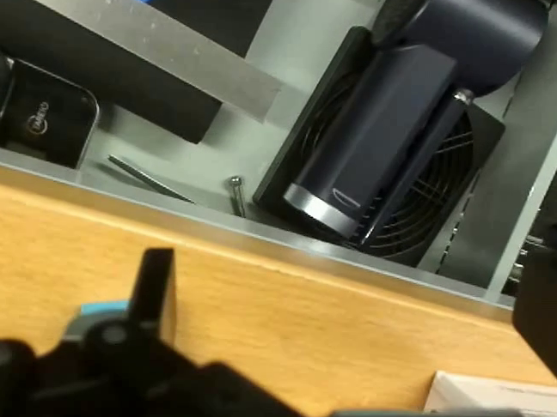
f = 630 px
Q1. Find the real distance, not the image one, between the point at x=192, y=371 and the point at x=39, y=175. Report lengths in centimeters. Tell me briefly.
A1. Around 20.4 cm, point to point.

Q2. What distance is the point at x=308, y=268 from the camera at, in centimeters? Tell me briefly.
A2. Maybe 27.7 cm.

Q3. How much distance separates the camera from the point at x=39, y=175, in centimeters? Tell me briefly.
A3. 27.2 cm.

